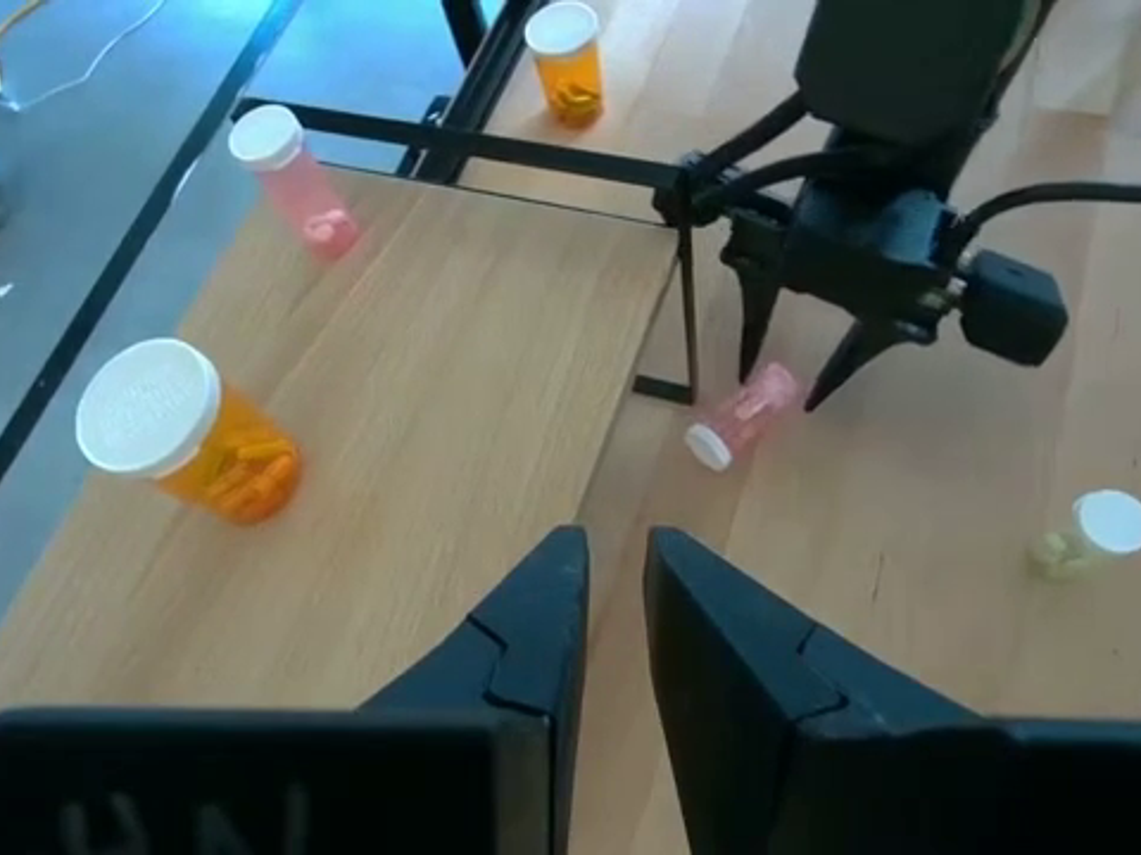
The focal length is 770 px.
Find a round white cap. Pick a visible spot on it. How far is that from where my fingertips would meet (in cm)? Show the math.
Where the fingertips would meet: at (617, 569), depth: about 11.0 cm
Round white cap: at (267, 134), depth: about 28.2 cm
Ahead = object depth - fingertip depth = 28.2 - 11.0 = 17.2 cm
Right of the fingertips: about -11.3 cm
Down from the fingertips: about -13.0 cm
Straight-line distance = sqrt(ahead^2 + right^2 + down^2) = sqrt(17.2^2 + (-11.3)^2 + (-13.0)^2) = 24.3 cm
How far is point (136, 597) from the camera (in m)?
0.287
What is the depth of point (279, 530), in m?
0.288
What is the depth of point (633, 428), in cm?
43.8
